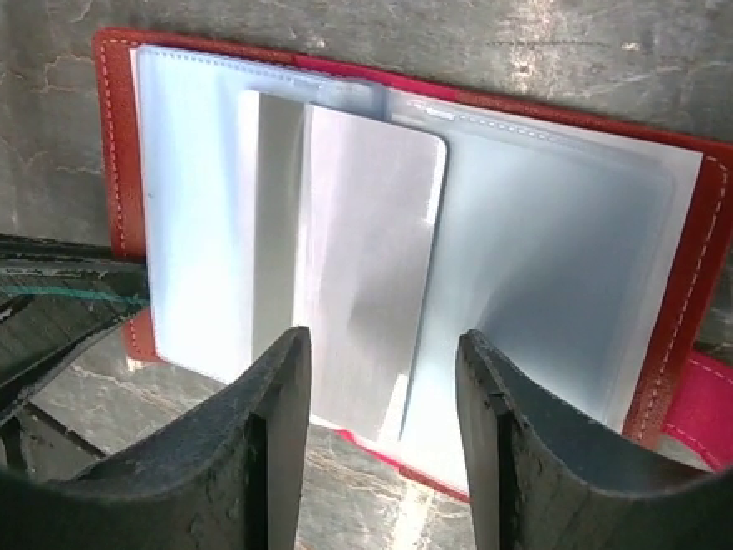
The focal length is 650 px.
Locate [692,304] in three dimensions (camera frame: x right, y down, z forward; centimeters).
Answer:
(6.5, 0.6, 12.7)

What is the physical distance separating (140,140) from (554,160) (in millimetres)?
114

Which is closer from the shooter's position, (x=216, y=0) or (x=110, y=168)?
(x=216, y=0)

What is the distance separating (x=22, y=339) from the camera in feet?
0.61

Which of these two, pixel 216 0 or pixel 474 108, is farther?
pixel 216 0

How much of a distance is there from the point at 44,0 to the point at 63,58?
0.02 m

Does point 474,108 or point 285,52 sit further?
point 285,52

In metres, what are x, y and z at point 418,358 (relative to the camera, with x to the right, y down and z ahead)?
(0.013, 0.021, 0.162)

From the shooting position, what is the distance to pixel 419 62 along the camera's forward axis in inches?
5.63

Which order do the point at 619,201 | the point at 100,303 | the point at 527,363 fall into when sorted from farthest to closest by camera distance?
the point at 100,303 → the point at 527,363 → the point at 619,201

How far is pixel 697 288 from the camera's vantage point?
126 millimetres

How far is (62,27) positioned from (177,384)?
12.0cm

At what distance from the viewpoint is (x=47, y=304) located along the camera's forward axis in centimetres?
18.6

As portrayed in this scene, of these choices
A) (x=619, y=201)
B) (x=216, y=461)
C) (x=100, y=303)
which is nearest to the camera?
(x=216, y=461)

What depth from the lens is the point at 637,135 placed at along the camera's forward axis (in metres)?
0.12

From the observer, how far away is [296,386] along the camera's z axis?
126mm

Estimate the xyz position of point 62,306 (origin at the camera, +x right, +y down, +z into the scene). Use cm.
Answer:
(-8.6, 0.9, 18.8)

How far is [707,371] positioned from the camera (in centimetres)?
13.1

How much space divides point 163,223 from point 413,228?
0.08 metres

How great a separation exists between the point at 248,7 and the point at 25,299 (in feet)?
0.33

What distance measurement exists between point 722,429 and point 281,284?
10.9 centimetres

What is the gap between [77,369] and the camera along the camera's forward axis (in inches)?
10.22

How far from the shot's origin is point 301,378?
133 millimetres
